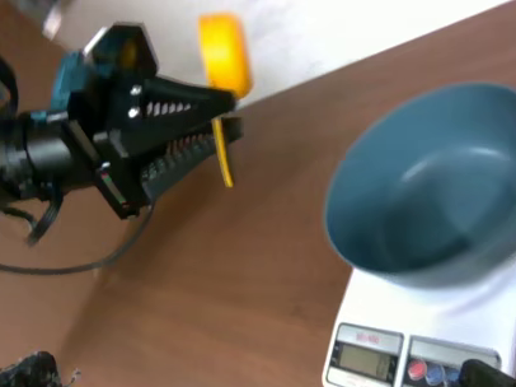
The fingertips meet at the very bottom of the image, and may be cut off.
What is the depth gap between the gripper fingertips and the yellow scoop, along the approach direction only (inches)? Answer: 8.0 inches
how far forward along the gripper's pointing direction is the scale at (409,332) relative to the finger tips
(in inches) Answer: 7.6 inches
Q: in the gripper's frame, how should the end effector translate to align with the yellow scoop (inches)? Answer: 1.0 inches to the left, 2.6 inches up
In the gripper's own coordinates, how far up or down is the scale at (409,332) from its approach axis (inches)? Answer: 5.6 inches down
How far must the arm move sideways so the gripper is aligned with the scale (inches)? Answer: 4.6 inches to the right
